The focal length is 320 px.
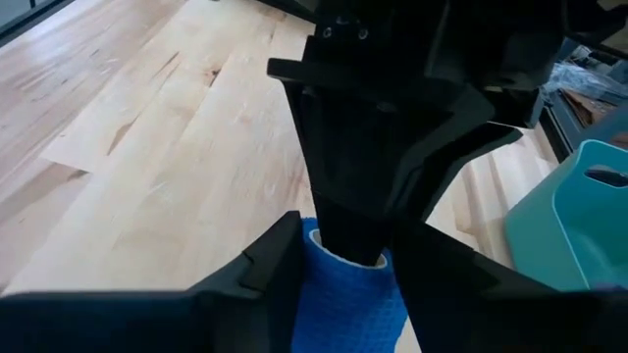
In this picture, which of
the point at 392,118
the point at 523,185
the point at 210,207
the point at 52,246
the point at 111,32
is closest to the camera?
the point at 392,118

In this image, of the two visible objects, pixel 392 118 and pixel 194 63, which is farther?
pixel 194 63

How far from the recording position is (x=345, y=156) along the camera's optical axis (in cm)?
9.8

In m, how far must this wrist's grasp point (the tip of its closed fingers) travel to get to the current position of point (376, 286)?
0.02

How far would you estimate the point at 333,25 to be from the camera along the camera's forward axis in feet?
0.27

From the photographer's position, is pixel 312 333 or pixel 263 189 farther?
pixel 263 189

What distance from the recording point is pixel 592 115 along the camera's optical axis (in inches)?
52.85

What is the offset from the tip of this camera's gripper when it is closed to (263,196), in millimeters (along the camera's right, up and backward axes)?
(-57, -1, -190)

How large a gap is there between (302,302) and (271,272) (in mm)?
44

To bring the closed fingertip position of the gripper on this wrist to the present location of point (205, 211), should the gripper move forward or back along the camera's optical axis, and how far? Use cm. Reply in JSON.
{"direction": "forward", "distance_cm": 16.3}

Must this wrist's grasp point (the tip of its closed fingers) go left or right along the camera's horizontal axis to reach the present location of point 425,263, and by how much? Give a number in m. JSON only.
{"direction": "right", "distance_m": 0.017}

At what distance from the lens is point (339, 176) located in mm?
102

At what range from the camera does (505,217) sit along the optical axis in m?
0.38

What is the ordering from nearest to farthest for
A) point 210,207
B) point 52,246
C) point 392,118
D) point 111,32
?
point 392,118
point 52,246
point 210,207
point 111,32

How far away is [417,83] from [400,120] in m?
0.01

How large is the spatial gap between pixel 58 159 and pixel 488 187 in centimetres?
46.9

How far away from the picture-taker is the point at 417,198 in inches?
4.83

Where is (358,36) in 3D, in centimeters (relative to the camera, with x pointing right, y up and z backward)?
(1.1, 3.5, -8.0)

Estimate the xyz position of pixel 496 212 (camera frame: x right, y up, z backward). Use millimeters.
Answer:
(228, -46, -394)

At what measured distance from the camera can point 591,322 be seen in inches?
1.48

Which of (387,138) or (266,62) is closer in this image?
(387,138)

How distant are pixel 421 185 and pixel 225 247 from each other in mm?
186

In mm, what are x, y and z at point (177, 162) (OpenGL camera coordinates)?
(-124, 12, -291)

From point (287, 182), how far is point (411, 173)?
0.23m

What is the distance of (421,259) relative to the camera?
0.08 m

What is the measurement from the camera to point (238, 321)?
4.8 cm
